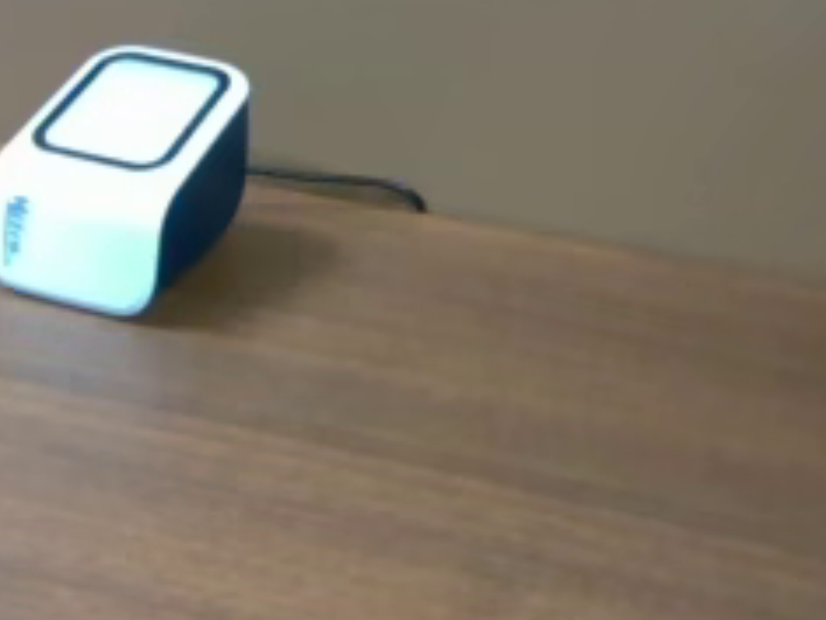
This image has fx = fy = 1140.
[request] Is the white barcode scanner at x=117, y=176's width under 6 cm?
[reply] no
